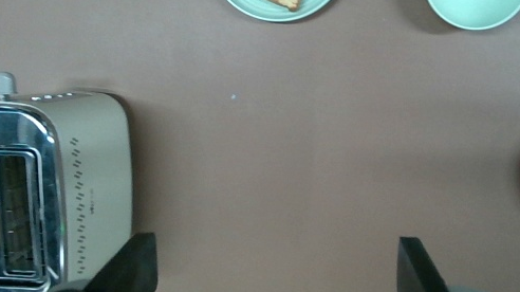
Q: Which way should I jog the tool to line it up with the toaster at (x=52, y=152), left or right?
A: left
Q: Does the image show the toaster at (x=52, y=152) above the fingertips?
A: yes
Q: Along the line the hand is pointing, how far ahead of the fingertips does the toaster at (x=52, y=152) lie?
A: 28.0 cm
